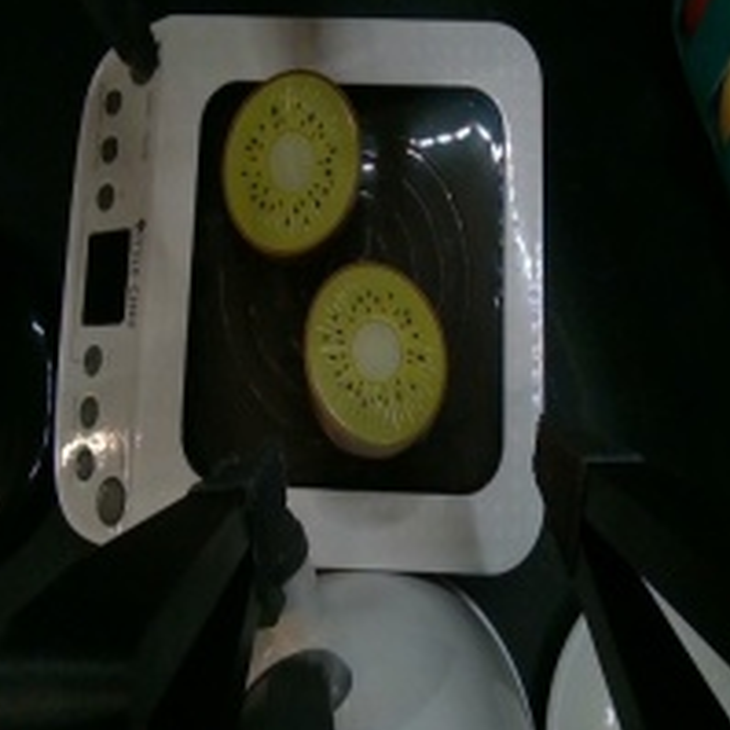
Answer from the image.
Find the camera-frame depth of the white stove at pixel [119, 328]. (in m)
Somewhere near 0.222 m.
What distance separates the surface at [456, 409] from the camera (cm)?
The camera is 20.6 cm from the surface at [456, 409].
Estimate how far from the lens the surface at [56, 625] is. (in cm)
The camera is 7.4 cm from the surface at [56, 625].
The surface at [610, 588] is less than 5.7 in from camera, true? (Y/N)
Y
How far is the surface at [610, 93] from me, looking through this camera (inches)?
I'd estimate 10.0 in.
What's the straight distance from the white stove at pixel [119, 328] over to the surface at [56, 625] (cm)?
Straight line: 16.1 cm.
